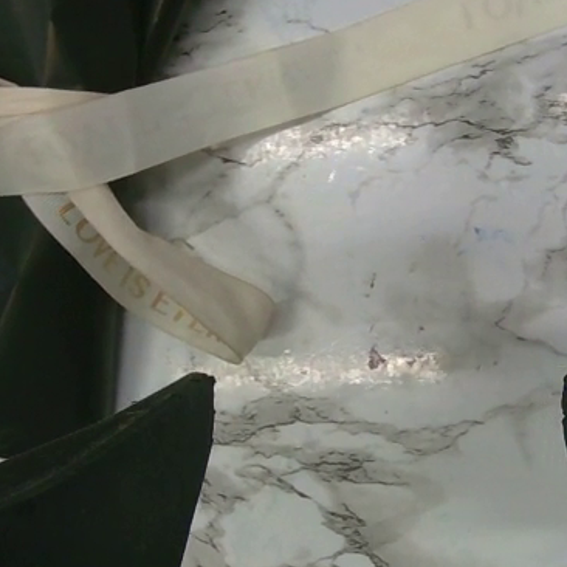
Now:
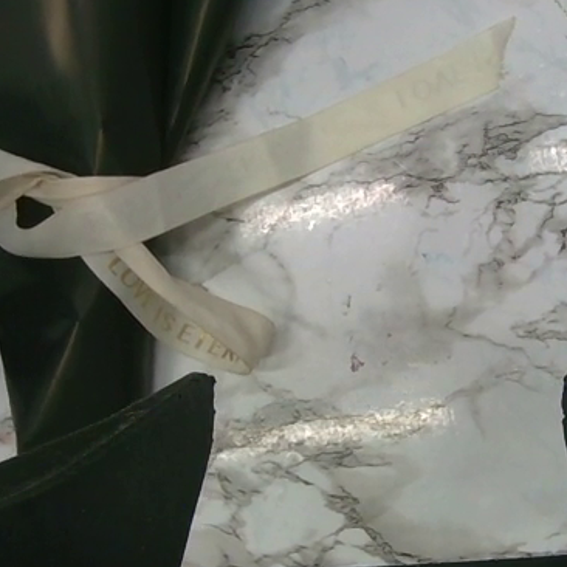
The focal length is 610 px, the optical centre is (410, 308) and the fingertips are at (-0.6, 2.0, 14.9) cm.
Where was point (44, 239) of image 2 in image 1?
out of view
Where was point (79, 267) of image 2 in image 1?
[19, 209]
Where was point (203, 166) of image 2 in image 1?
[193, 86]
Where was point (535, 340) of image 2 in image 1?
out of view
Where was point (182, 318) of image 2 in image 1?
[156, 285]
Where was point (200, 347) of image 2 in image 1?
[180, 321]
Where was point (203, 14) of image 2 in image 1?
out of view
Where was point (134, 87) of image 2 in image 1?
out of view
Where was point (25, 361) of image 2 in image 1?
out of view
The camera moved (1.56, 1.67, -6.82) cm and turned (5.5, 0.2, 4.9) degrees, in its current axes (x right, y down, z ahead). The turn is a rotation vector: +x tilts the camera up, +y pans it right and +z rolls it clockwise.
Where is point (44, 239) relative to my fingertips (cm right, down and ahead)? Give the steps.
Match in image 1: out of view, so can't triangulate
Estimated depth ≈ 26.8 cm
Right of the camera ≈ -16.3 cm
Down from the camera ≈ -3.1 cm
Offset = (right, down, depth) - fingertips = (-16.3, -3.1, 26.8) - (-0.6, 2.0, 14.9) = (-15.7, -5.1, 11.9) cm
Between the fingers? no
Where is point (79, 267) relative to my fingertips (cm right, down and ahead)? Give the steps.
Match in image 1: (19, 209)
Lens distortion: small
Without the rotation = (19, 209) rotated by (-5.5, -0.2, -4.9) degrees = (15, 302)
Shift in x = 15 - 79 = -64 px
Pixels from centre = 15 - 410 = -395 px
Depth = (focal length * move right - pixels from centre * move ahead) / shift = (610 * 1.56 - (-395) * (-6.82)) / (-64) = (951.6 - 2693.9) / (-64) = -1742.3 / (-64) = 27.2 cm
Right of the camera ≈ -14.9 cm
Down from the camera ≈ -1.9 cm
Offset = (right, down, depth) - fingertips = (-14.9, -1.9, 27.2) - (-0.6, 2.0, 14.9) = (-14.3, -3.9, 12.3) cm
Between the fingers? no
